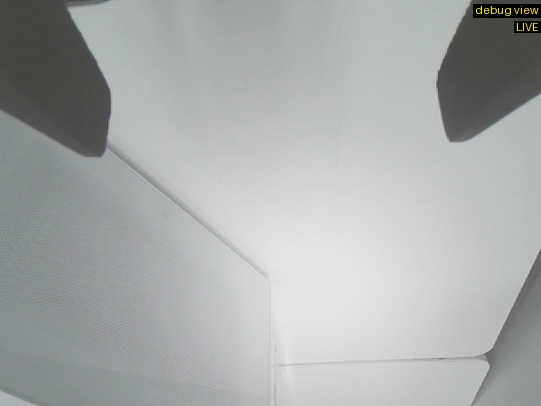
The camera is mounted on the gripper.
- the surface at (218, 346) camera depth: 16 in
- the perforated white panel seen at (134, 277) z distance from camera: 14 in
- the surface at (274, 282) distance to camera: 22 in
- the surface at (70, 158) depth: 14 in
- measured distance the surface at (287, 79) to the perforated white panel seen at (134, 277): 9 in
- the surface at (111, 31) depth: 13 in
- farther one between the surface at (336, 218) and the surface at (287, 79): The surface at (336, 218)
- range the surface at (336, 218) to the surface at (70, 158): 11 in
